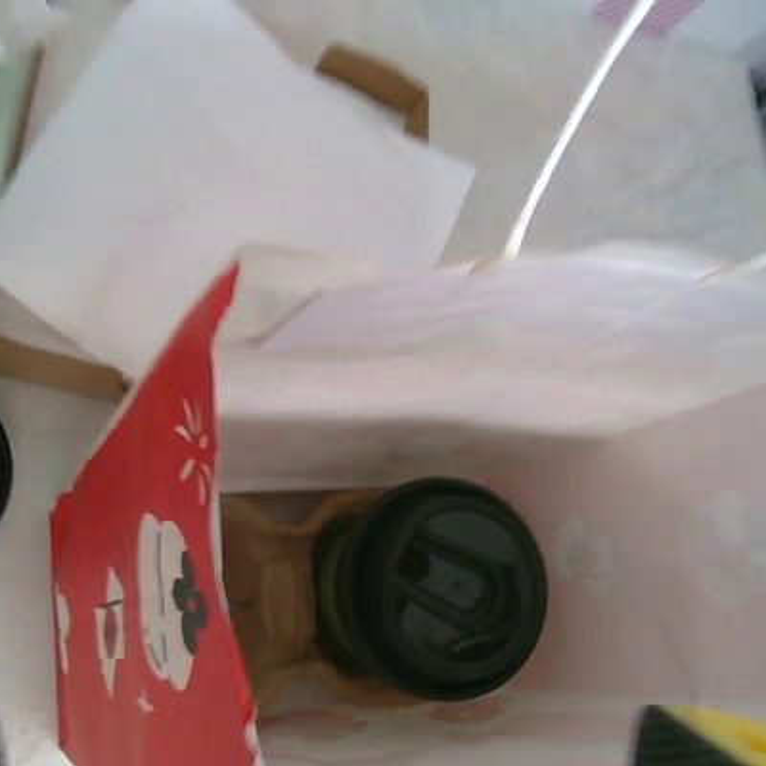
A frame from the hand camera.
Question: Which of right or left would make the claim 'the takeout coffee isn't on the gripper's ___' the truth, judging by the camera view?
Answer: left

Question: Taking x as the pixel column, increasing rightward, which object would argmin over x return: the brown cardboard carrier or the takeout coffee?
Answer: the brown cardboard carrier

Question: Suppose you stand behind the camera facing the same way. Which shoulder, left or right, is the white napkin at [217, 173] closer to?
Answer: left

